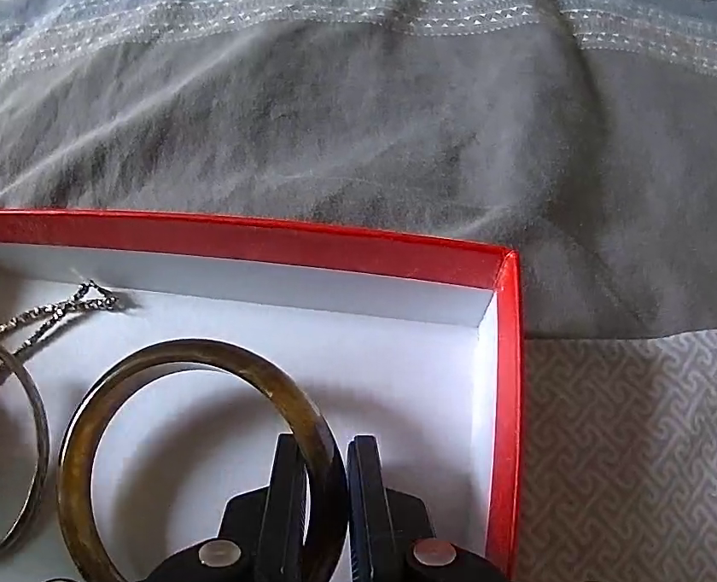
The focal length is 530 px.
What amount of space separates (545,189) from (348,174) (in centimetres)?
6.5

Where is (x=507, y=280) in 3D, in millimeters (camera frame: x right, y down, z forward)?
(32, -2, 111)

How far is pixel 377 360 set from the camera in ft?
0.449

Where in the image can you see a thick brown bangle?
[177,361]

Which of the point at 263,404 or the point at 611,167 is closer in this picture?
the point at 263,404

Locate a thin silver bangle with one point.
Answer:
(37, 416)

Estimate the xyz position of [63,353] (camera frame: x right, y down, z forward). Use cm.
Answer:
(-8.9, 1.8, 14.0)

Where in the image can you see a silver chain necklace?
(41, 322)

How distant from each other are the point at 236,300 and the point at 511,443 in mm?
85

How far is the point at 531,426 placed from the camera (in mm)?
129

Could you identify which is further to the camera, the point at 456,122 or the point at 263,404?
the point at 456,122

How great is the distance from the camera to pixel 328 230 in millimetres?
114

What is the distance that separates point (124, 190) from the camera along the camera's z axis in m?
0.172

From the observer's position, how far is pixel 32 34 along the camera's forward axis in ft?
0.795

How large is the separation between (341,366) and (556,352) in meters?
0.060

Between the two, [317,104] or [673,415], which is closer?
[673,415]

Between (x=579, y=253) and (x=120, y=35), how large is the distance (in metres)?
0.234

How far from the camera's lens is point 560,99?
18.9 centimetres

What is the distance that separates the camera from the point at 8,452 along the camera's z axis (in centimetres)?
12.6

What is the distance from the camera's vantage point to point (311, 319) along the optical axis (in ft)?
0.466
